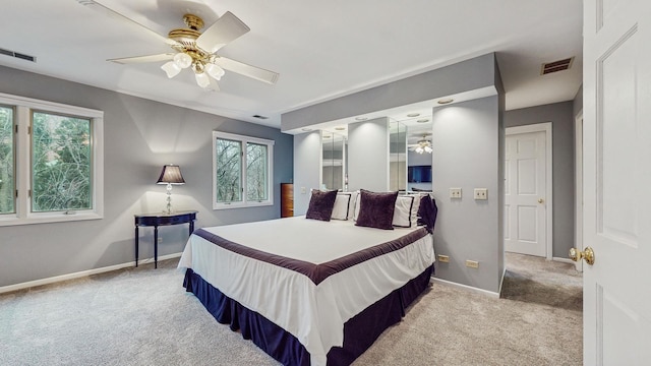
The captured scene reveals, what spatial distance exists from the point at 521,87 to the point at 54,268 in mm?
6473

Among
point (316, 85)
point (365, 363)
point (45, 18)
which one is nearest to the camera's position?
point (365, 363)

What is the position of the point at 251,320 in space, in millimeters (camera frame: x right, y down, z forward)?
(-568, 1062, 1991)

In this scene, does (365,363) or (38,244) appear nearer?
(365,363)

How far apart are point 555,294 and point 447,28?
3.02 metres

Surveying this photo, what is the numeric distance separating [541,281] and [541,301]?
0.72 m

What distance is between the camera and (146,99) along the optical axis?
3.99m

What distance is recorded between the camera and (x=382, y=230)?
2.91 metres

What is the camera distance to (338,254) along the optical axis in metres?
1.94

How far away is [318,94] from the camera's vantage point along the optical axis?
3.85 metres

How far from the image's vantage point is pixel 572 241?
3.94 m

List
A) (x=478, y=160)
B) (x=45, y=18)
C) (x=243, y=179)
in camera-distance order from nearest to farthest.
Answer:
1. (x=45, y=18)
2. (x=478, y=160)
3. (x=243, y=179)

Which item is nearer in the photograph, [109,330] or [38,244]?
[109,330]

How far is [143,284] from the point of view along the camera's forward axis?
314 centimetres

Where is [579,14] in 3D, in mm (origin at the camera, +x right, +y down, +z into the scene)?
(2001, -1327, 2037)

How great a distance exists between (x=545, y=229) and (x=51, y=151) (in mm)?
7199

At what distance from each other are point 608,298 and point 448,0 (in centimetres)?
199

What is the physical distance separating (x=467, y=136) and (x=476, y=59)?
815 millimetres

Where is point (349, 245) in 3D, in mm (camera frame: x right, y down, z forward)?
(205, 537, 2217)

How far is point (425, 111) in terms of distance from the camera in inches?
139

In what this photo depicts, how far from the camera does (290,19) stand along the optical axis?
82.8 inches

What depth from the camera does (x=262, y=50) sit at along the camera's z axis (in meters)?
2.59

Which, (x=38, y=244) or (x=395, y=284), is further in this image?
(x=38, y=244)
